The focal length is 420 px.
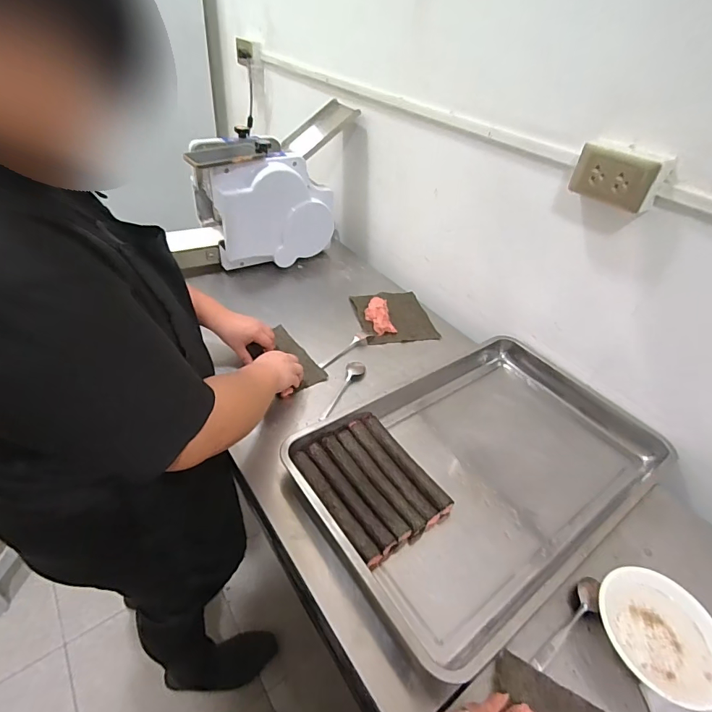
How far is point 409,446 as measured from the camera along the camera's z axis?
750 mm

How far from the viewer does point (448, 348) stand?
93.8 centimetres

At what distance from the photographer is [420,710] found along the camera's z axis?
47.6 centimetres

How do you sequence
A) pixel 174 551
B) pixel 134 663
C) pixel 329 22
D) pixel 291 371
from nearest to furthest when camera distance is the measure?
pixel 174 551 → pixel 291 371 → pixel 134 663 → pixel 329 22

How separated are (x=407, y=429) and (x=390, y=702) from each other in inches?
15.77

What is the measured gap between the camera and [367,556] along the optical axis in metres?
0.566

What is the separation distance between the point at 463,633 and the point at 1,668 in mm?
1269

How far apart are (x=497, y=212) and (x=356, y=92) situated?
541mm

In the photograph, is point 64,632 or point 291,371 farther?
point 64,632

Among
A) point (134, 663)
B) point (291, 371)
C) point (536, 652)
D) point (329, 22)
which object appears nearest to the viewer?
point (536, 652)

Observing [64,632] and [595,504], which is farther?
[64,632]

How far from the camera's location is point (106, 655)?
108.4 centimetres

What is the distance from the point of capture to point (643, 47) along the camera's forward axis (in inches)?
24.10

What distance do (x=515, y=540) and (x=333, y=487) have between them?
28.4 cm

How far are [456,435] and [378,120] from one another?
0.809m

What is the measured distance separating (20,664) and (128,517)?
965 millimetres

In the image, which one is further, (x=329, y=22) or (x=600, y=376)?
(x=329, y=22)

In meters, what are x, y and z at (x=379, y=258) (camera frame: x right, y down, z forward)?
(0.070, -0.291, 1.248)

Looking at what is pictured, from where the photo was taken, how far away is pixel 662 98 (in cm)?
60.3

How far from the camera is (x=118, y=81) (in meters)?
0.504

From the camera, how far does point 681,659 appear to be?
20.04 inches

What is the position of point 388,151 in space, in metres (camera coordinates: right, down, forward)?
(0.085, -0.528, 1.079)

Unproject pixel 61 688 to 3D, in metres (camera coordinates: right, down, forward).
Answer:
(-0.734, 0.830, 1.043)
